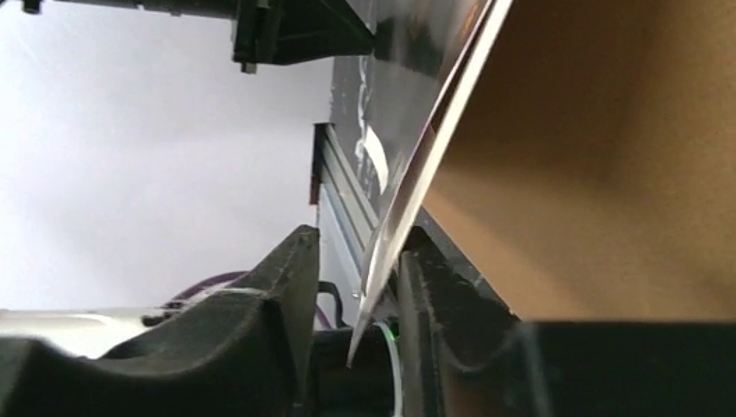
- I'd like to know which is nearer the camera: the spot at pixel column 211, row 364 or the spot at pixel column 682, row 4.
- the spot at pixel column 211, row 364
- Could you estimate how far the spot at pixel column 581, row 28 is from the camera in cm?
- 18.9 cm
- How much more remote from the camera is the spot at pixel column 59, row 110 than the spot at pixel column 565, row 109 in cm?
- 34.7 cm
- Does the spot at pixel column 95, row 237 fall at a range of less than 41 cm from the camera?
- no
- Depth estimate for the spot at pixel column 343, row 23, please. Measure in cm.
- 38.8 cm
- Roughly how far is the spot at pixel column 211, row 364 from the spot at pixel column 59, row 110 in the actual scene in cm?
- 56.2 cm
